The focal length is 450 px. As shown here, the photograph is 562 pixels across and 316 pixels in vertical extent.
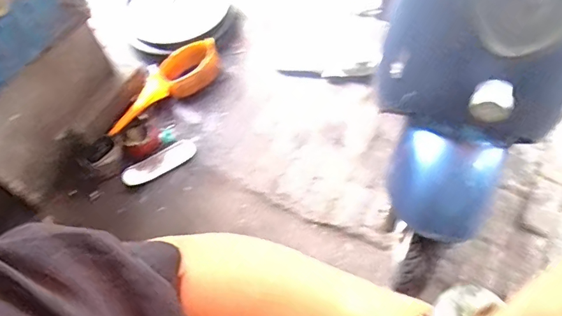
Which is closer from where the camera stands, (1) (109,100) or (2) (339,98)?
(1) (109,100)

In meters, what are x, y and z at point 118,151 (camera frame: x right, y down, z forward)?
(-0.526, -0.020, 1.466)

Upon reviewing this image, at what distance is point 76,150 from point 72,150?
13 millimetres

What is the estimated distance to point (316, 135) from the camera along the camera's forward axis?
154.4 centimetres

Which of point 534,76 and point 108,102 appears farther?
point 108,102

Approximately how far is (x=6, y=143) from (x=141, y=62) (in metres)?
0.50

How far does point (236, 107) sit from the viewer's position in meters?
1.61

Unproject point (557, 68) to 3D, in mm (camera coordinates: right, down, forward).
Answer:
(467, -151, 763)

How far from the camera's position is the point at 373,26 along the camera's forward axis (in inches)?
61.21

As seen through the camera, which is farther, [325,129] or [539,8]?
[325,129]

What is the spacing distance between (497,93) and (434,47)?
0.15m

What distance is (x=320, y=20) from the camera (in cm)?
176.7

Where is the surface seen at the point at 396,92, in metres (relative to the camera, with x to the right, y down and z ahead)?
(0.237, -0.135, 0.932)

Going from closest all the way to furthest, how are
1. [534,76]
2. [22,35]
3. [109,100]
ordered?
[534,76], [22,35], [109,100]

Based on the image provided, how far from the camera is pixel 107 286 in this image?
0.20m

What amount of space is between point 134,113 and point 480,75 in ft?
3.58

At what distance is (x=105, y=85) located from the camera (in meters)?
1.43

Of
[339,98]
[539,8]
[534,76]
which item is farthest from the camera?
[339,98]

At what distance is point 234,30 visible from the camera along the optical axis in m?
1.69

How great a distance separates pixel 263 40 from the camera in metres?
1.70

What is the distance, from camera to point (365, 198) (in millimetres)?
1413

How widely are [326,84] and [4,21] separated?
3.255ft

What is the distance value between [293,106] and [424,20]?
31.81 inches
